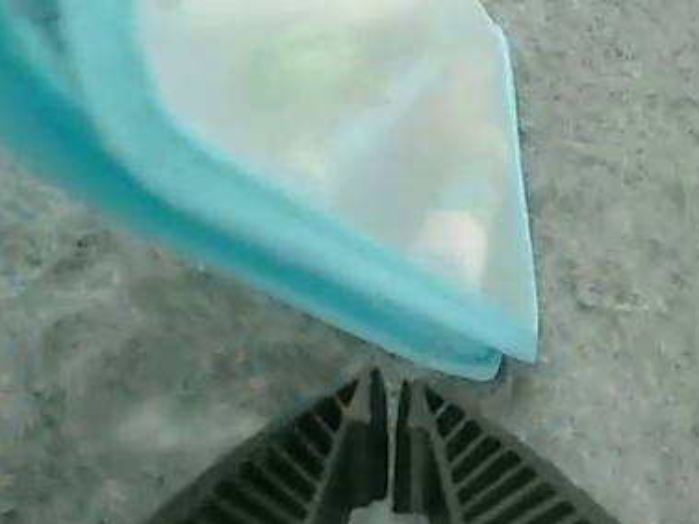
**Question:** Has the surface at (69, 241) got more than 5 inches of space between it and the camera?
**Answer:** Yes

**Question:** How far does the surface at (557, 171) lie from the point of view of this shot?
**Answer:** 11.2 inches.

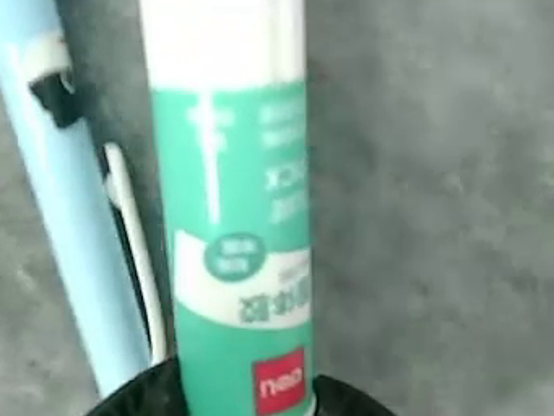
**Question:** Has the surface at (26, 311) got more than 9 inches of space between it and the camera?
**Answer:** No

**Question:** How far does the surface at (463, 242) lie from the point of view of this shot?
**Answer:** 4.8 inches.

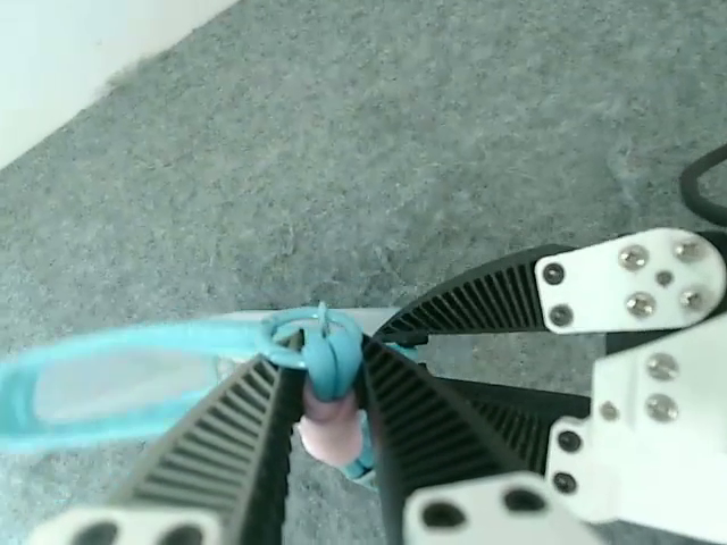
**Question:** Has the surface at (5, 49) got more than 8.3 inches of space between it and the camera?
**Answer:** Yes

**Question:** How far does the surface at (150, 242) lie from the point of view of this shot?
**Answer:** 14.9 inches.

